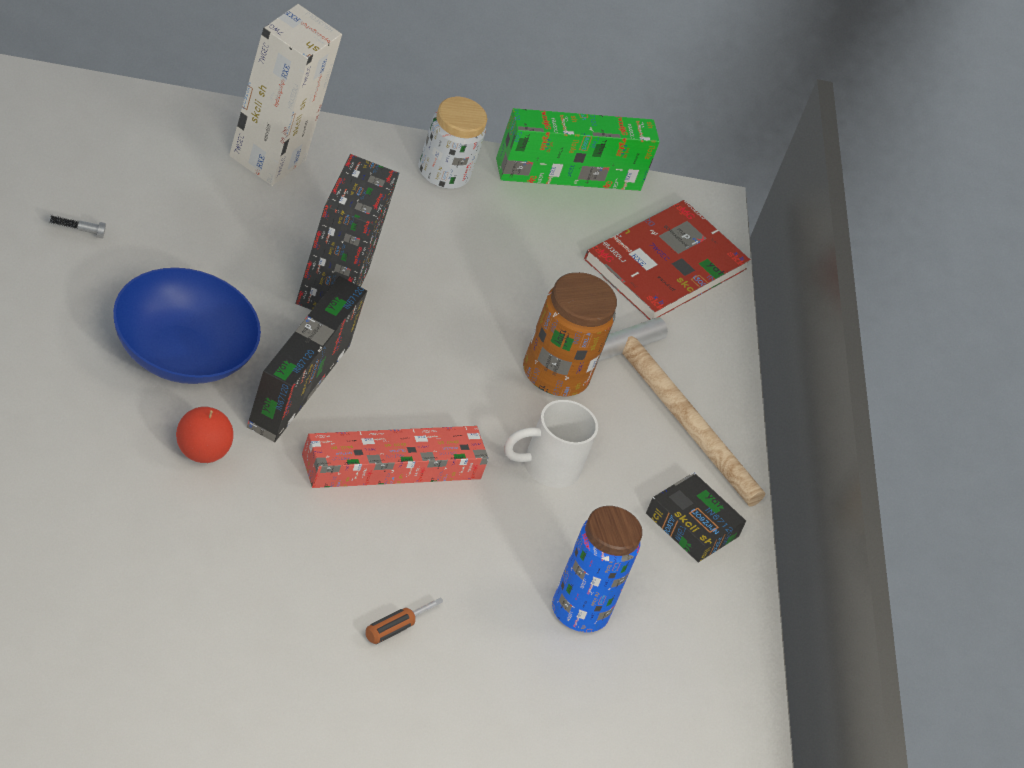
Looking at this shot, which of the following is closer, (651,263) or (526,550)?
(526,550)

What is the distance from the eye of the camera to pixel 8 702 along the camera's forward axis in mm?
3593

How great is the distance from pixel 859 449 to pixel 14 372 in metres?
0.94

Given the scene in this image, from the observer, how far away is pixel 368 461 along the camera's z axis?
3.89 meters

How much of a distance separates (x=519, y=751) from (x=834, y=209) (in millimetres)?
824

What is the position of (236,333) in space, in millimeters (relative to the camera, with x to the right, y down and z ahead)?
(-314, -58, 4000)

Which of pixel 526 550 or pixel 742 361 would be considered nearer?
pixel 526 550

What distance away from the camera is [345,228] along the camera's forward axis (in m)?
3.98

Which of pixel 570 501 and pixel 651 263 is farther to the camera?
pixel 651 263

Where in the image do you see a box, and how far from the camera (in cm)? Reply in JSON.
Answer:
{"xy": [394, 456], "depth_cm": 390.6}

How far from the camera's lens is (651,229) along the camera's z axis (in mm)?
4295

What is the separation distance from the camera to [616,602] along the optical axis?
12.589ft

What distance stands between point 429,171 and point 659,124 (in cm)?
169.0

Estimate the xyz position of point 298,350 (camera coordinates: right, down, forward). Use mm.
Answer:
(-237, -37, 3898)

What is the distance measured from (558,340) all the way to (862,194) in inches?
78.28

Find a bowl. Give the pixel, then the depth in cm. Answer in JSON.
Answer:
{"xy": [186, 325], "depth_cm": 400.8}

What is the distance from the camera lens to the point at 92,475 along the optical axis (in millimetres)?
3827

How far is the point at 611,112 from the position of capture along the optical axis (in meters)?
5.89

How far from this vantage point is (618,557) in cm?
375.9
